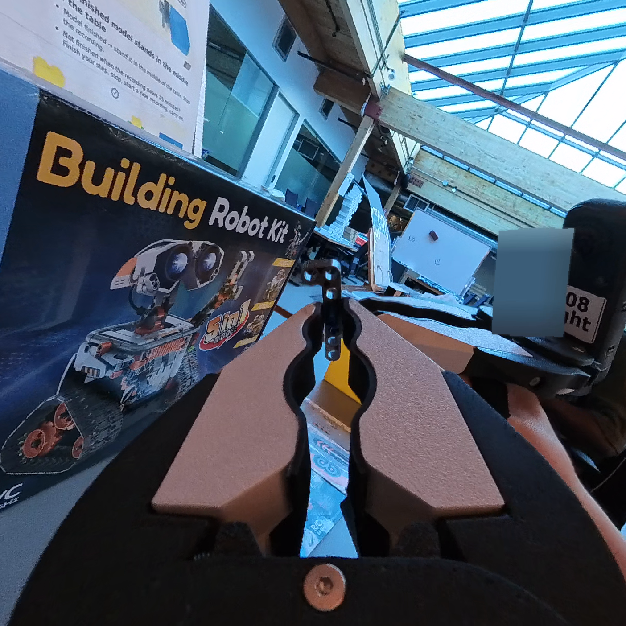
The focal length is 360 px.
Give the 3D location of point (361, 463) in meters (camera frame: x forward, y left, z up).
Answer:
(0.069, -0.010, -0.030)

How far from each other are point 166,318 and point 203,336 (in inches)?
2.07

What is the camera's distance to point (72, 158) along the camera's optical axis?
146 millimetres

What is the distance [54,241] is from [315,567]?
162 millimetres

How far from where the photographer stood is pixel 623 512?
100.6cm

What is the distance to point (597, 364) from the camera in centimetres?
19.7

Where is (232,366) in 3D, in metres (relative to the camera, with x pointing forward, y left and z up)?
(0.099, 0.022, -0.015)

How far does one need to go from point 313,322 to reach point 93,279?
0.400ft

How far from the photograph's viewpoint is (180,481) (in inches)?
2.69

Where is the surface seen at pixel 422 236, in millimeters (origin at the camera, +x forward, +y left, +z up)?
(3931, -1219, 811)

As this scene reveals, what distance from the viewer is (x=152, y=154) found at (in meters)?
0.173

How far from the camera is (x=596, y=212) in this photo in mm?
195

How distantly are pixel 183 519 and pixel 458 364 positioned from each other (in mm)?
138

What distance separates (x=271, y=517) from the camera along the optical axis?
6.9 cm

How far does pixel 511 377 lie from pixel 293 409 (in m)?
0.130

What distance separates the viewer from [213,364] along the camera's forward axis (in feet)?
1.094

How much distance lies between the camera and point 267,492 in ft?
0.219

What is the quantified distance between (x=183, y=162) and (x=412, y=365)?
0.522ft
